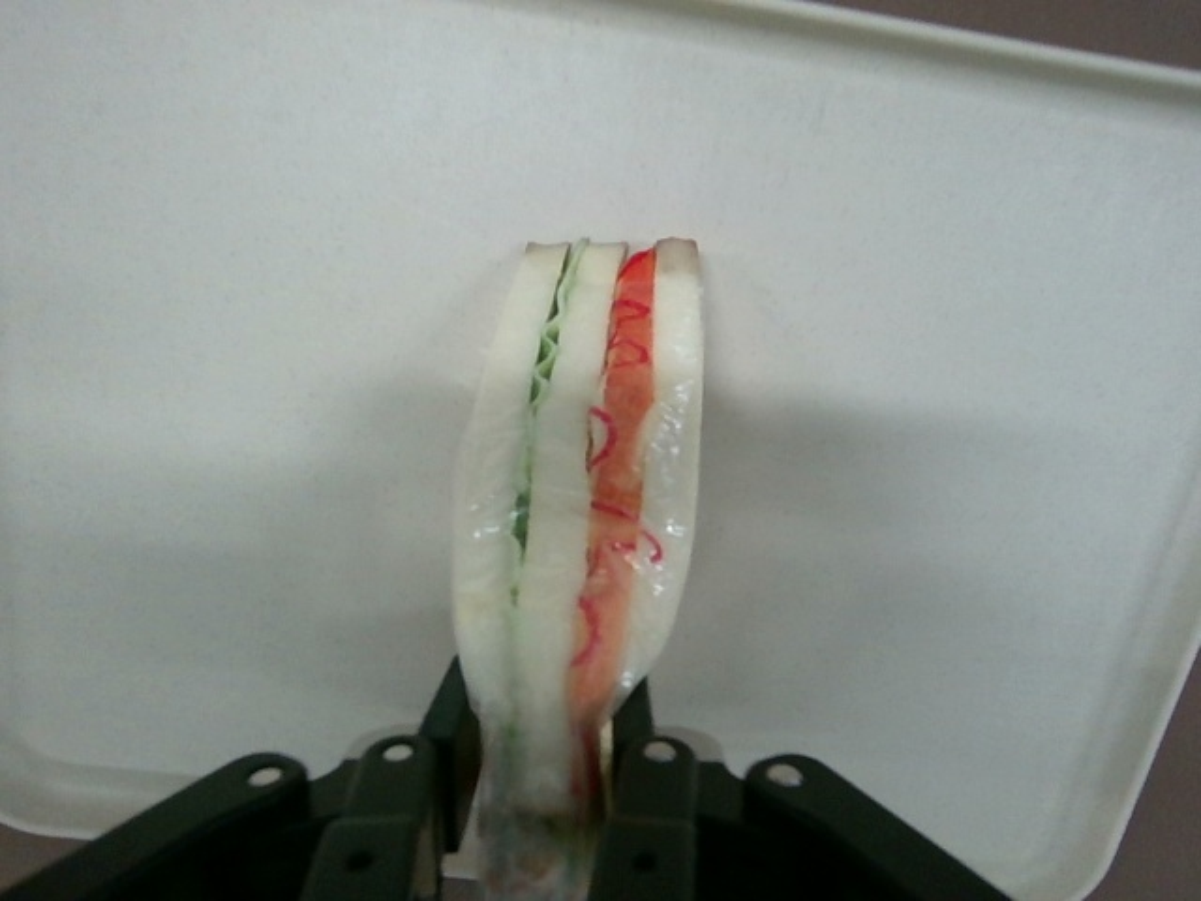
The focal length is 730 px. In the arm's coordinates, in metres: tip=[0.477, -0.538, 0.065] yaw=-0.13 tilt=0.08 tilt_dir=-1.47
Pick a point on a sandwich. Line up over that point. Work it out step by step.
Sandwich: at (584, 505)
Spot straight below the gripper: (551, 693)
Error right in the picture ≈ 0.008 m
Error up in the picture ≈ 0.049 m
Picture right, in the arm's axes = (cos(yaw), sin(yaw)) = (cos(-0.13), sin(-0.13)) = (0.992, -0.130)
Picture up, in the arm's axes = (-sin(yaw), cos(yaw)) = (0.130, 0.992)
Move = error right × picture right + error up × picture up = 0.008 × (0.992, -0.130) + 0.049 × (0.130, 0.992) = (0.014, 0.048) m
Target = tip + move = (0.477, -0.538) + (0.014, 0.048) = (0.491, -0.490) m
Length of the move = √(0.014² + 0.048²) = 0.050 m
Lined up before moving (within 0.02 m)? 0.050 ≥ 0.02, so no
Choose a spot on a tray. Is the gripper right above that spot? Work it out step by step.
Tray: at (228, 374)
Spot straight below the gripper: (551, 693)
Error right in the picture ≈ -0.092 m
Error up in the picture ≈ 0.066 m
Picture right, in the arm's axes = (cos(yaw), sin(yaw)) = (cos(-0.13), sin(-0.13)) = (0.992, -0.130)
Picture up, in the arm's axes = (-sin(yaw), cos(yaw)) = (0.130, 0.992)
Move = error right × picture right + error up × picture up = -0.092 × (0.992, -0.130) + 0.066 × (0.130, 0.992) = (-0.083, 0.077) m
Target = tip + move = (0.477, -0.538) + (-0.083, 0.077) = (0.394, -0.461) m
Length of the move = √((-0.083)² + 0.077²) = 0.113 m
Lined up (within 0.02 m)? 0.113 ≥ 0.02, so no
